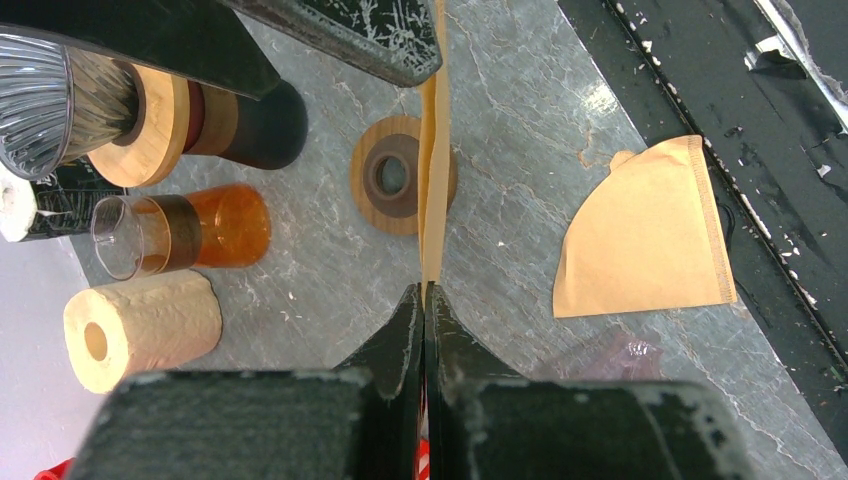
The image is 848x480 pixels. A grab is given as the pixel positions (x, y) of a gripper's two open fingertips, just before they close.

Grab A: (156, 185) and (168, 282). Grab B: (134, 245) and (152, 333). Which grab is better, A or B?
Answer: A

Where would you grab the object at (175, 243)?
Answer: [[150, 183], [165, 284]]

